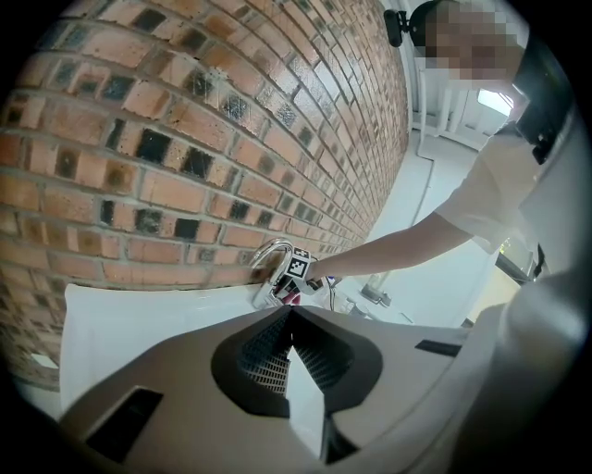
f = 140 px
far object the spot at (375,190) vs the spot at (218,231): spot at (375,190)
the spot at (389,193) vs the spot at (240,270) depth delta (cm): 99.9
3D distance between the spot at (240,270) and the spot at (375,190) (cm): 101.9
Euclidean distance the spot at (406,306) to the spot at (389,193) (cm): 128.2
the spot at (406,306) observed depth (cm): 116.0
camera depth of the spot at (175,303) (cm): 25.0
